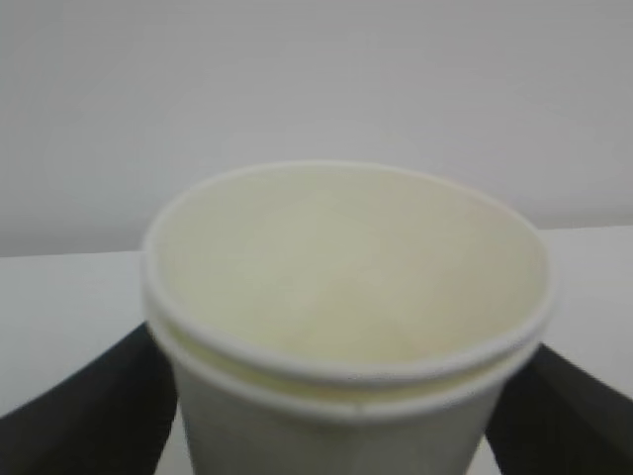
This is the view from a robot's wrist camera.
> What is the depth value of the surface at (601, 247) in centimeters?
About 29.1 cm
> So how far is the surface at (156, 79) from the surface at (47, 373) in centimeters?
About 13.5 cm
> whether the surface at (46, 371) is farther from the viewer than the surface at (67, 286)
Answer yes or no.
No
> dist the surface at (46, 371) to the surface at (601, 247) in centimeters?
About 29.1 cm
